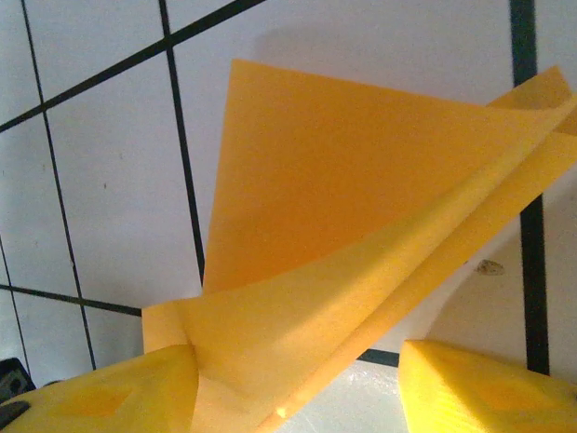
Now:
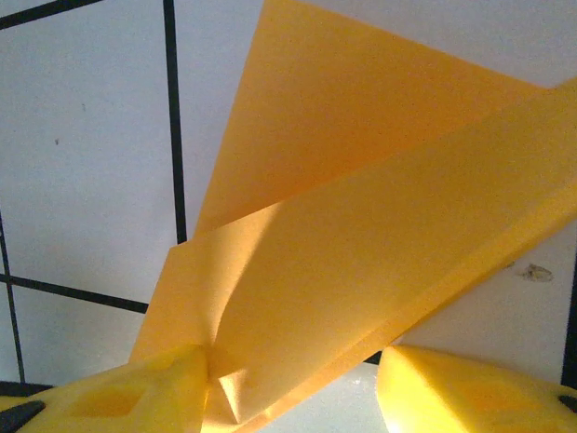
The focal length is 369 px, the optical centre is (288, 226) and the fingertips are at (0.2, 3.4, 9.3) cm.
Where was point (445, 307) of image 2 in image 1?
[420, 302]
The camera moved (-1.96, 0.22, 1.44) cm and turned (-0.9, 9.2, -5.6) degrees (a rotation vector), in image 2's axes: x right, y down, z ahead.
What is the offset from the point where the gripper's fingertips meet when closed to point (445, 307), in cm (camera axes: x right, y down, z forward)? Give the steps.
Same point in image 1: (420, 302)
Lens distortion: small
Corrected for the turn = (420, 302) rotated by (0.9, -9.2, 5.6) degrees = (349, 302)
Parallax in x = 349 − 445 = -96 px
Pixels from centre = 349 − 288 = 61 px
Depth = (focal length × move right − pixels from centre × move ahead) / parallax = (369 × (-1.96) − 61 × 1.44) / (-96) = (-723.24 − 87.84) / (-96) = -811.08 / (-96) = 8.4 cm
Right of the camera = (x − centre x) × depth / focal length = (445 − 288) × 8.4 / 369 = 3.6 cm
Down from the camera = (y − centre y) × depth / focal length = (307 − 226) × 8.4 / 369 = 1.8 cm
Offset = (right, down, depth) − fingertips = (3.6, 1.8, 8.4) − (0.2, 3.4, 9.3) = (3.4, -1.6, -0.9) cm
Between the fingers? maybe
